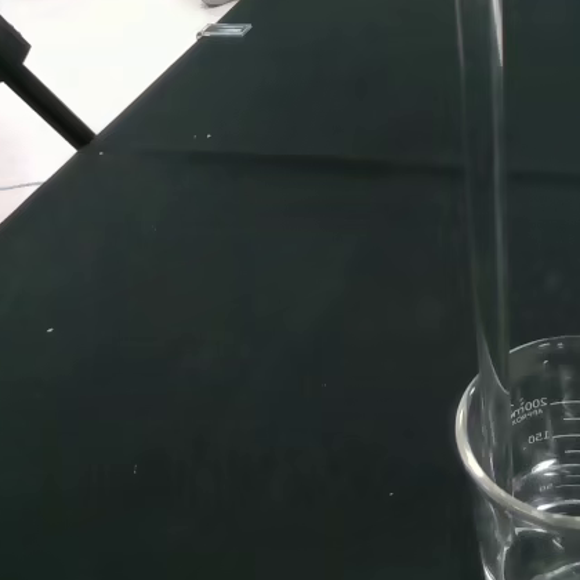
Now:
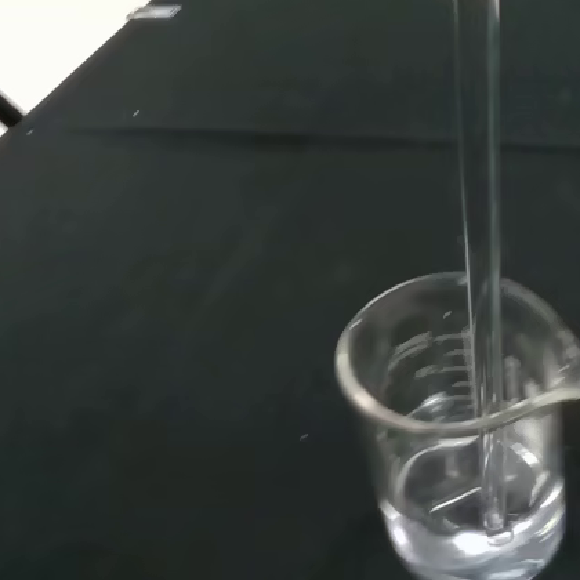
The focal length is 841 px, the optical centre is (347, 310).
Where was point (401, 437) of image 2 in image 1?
[523, 525]
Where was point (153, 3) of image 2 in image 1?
[224, 21]
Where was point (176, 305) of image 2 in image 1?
[251, 342]
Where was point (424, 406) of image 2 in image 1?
[533, 473]
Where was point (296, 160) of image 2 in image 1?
[374, 189]
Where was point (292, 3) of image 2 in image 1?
[367, 22]
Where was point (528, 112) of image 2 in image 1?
out of view
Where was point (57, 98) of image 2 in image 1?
[128, 118]
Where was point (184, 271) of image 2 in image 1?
[259, 305]
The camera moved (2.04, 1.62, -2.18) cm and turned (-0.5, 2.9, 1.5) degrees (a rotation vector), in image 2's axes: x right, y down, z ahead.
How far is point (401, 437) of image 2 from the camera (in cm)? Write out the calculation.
Match in image 1: (523, 525)
Lens distortion: small
With the camera's turn undone = (523, 525) rotated by (0.5, -2.9, -1.5) degrees = (484, 511)
Shift in x = 484 - 401 = 83 px
Pixels from centre = 484 - 347 = 137 px
Depth = (focal length * move right - pixels from centre * move ahead) / shift = (841 * 2.04 - 137 * (-2.18)) / 83 = (1715.64 - (-298.66)) / 83 = 2014.3 / 83 = 24.3 cm
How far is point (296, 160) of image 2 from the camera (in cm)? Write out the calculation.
Match in image 1: (374, 189)
Lens distortion: small
With the camera's turn undone = (374, 189) rotated by (0.5, -2.9, -1.5) degrees = (328, 181)
Shift in x = 328 - 296 = 32 px
Pixels from centre = 328 - 347 = -19 px
Depth = (focal length * move right - pixels from centre * move ahead) / shift = (841 * 2.04 - (-19) * (-2.18)) / 32 = (1715.64 - 41.42) / 32 = 1674.22 / 32 = 52.3 cm
